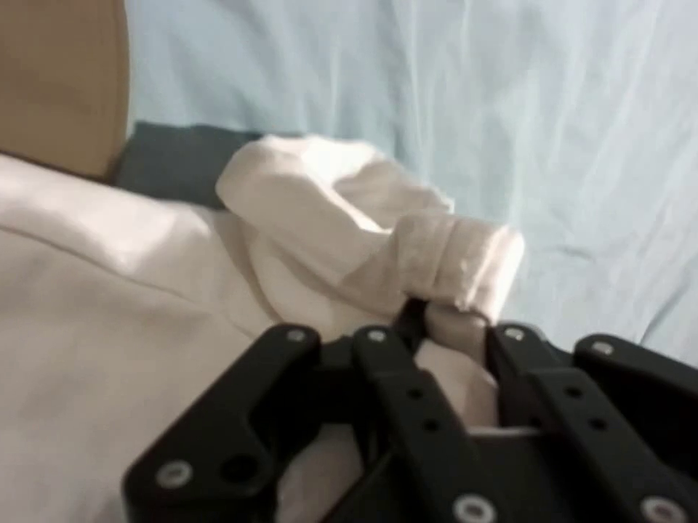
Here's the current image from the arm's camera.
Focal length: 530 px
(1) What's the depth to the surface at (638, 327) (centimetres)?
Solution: 71.9 centimetres
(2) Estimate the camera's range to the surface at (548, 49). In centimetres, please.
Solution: 41.5 centimetres
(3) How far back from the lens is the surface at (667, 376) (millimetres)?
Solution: 111 millimetres
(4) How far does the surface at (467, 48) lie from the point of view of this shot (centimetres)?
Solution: 36.9 centimetres
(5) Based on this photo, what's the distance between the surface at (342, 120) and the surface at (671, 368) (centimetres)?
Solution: 25.8 centimetres
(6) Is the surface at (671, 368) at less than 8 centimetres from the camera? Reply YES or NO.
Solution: NO
